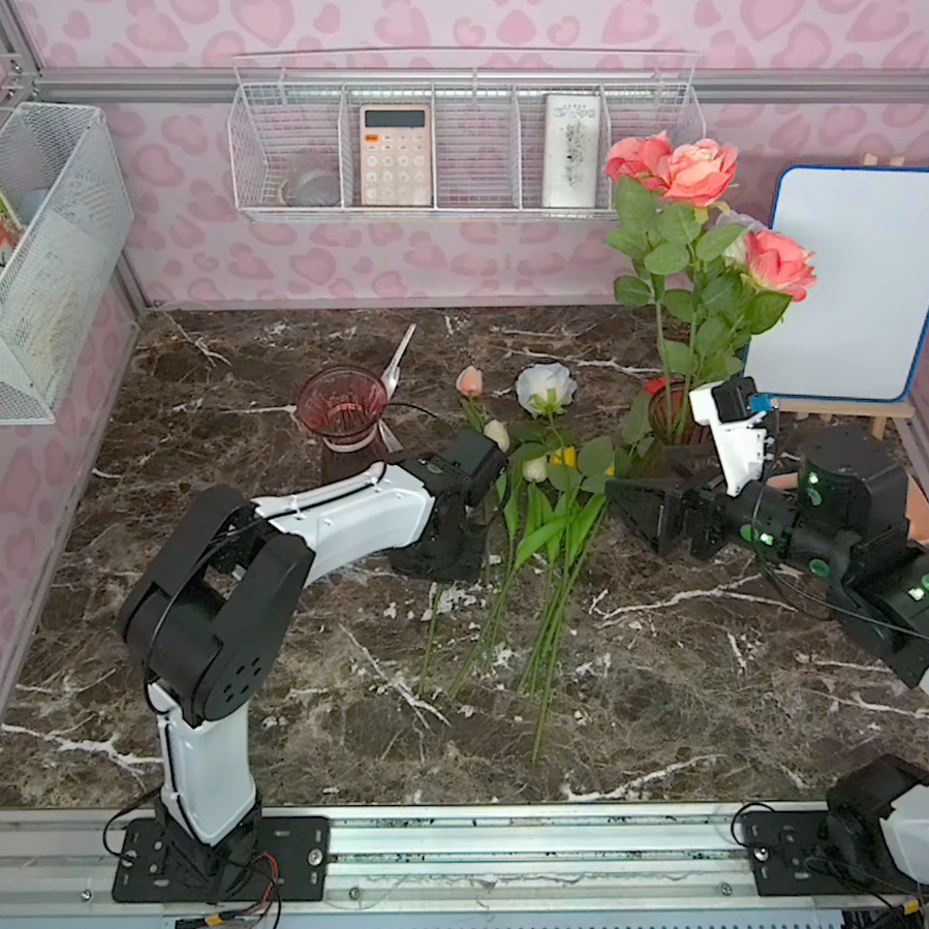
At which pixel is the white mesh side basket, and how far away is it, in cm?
(12, 359), 73.5 cm
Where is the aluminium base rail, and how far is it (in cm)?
(652, 860), 76.0 cm
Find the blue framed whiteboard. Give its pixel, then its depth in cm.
(880, 242), 90.3 cm
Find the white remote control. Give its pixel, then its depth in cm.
(571, 136), 93.8 cm
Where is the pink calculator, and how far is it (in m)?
(395, 141), 0.955 m
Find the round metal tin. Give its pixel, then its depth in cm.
(311, 188), 95.0 cm
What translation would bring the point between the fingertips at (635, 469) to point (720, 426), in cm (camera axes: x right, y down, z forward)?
5.2, -4.7, -8.7
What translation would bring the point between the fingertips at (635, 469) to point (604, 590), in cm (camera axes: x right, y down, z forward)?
0.6, 17.1, 19.9
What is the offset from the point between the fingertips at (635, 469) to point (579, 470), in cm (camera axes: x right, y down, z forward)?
-1.3, 3.8, 27.8
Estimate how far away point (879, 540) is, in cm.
55.6
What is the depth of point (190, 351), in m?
1.18
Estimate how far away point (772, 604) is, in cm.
91.6
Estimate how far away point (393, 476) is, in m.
0.67
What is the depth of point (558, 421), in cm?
106.1
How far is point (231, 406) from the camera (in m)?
1.11
